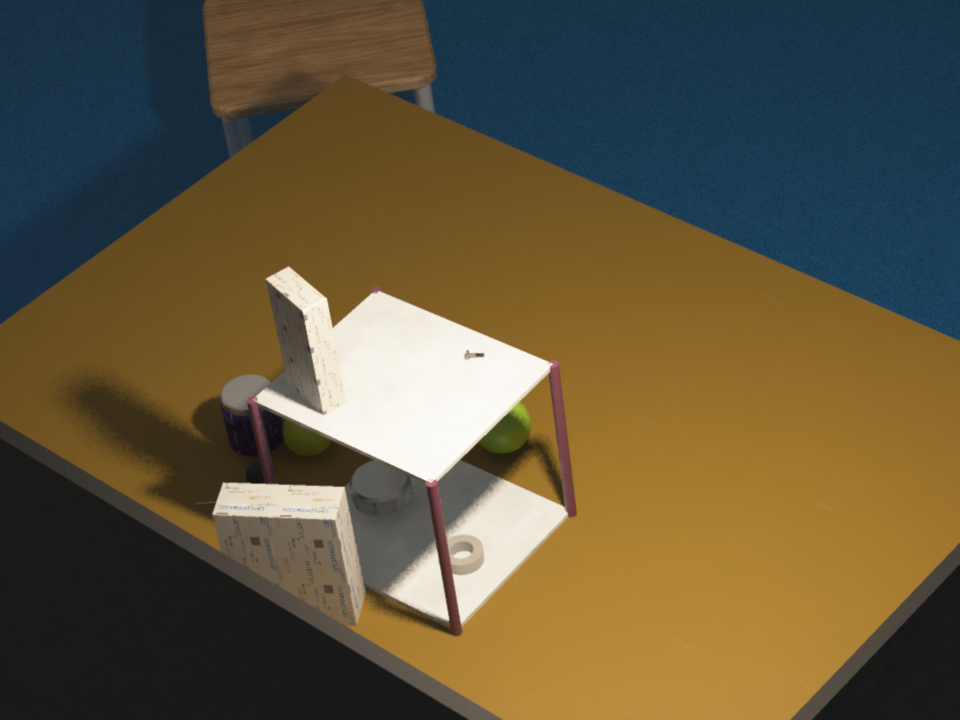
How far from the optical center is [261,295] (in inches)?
158.27

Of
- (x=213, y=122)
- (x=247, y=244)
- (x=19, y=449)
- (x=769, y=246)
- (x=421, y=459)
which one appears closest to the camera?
(x=19, y=449)

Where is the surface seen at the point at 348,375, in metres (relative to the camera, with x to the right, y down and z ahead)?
(-0.172, 0.020, 3.439)

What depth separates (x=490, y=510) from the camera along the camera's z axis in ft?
11.818

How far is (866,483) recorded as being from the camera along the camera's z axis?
3.571m

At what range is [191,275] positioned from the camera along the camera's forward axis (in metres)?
4.076

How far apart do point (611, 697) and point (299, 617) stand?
695 mm

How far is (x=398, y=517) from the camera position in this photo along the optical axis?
11.849ft

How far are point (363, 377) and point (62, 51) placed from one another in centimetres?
286.0

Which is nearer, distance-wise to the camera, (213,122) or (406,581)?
(406,581)

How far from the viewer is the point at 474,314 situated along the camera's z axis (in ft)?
12.894

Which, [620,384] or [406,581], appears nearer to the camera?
[406,581]

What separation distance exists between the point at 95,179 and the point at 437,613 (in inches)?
96.70

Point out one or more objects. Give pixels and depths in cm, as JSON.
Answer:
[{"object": "can", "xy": [379, 489], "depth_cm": 360.7}, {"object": "box", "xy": [295, 542], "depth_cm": 338.7}]

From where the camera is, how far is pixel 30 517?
3099 millimetres

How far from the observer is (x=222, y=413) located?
371.7 centimetres

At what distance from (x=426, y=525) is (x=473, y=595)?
6.03 inches

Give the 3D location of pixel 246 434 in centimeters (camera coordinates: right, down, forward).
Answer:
(-33.0, 10.5, 371.1)
